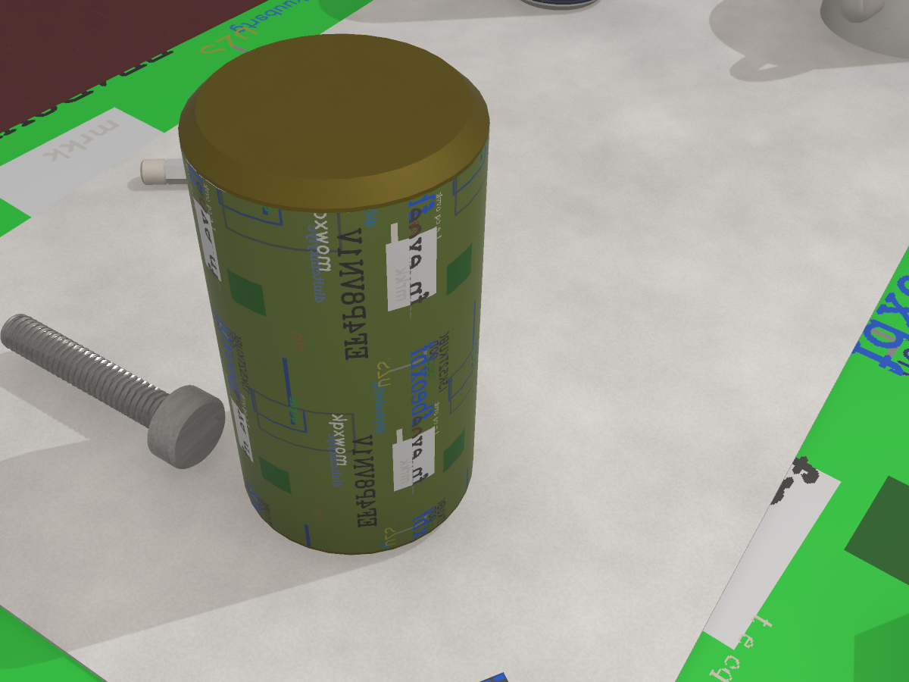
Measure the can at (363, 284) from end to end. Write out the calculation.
Physical size ≈ 13.2 cm
Edge pixels: (316, 35), (412, 542)
Apparent size = sqrt((412 - 316)^2 + (542 - 35)^2) = 516 px
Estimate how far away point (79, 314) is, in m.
0.351
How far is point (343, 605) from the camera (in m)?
0.273
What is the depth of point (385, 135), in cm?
21.2
